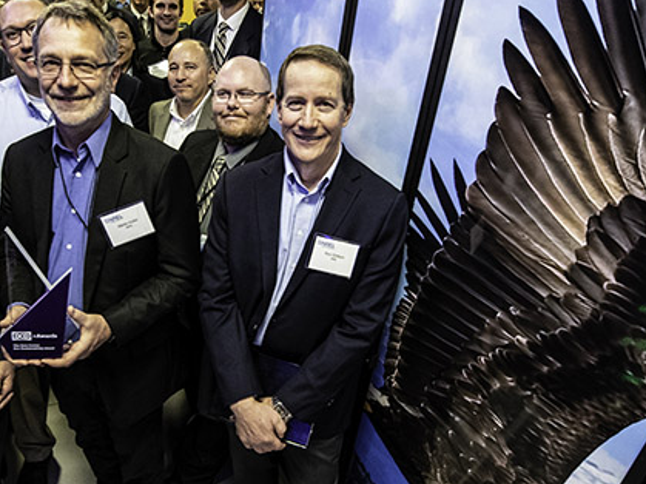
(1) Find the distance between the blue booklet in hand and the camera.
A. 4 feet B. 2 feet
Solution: A
